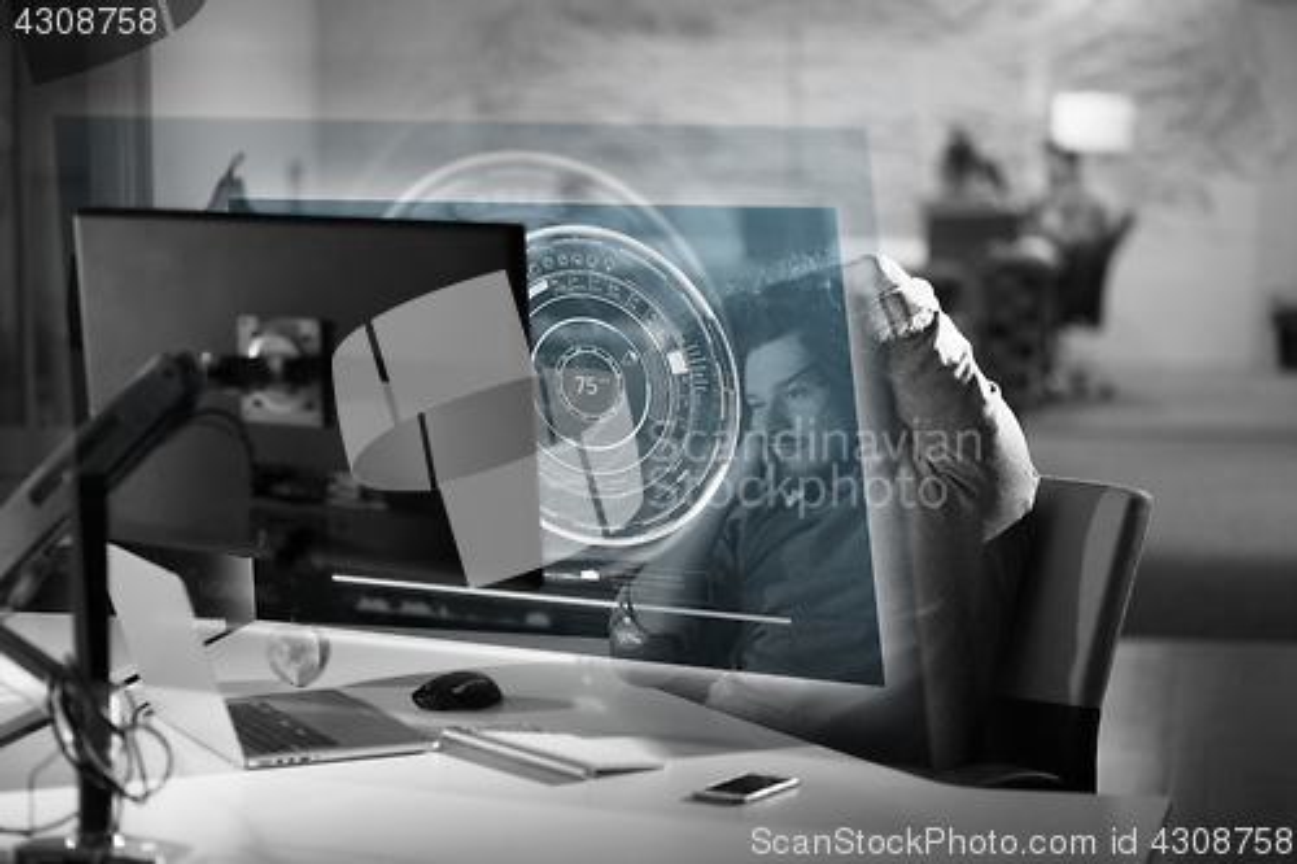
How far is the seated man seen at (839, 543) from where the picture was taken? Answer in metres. 2.80 metres
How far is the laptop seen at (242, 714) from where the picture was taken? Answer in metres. 2.60 metres
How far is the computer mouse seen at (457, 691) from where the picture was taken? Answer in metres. 2.70 metres
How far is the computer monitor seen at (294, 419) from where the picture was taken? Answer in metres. 2.38 metres
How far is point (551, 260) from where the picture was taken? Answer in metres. 2.66 metres
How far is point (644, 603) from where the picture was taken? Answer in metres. 2.67 metres
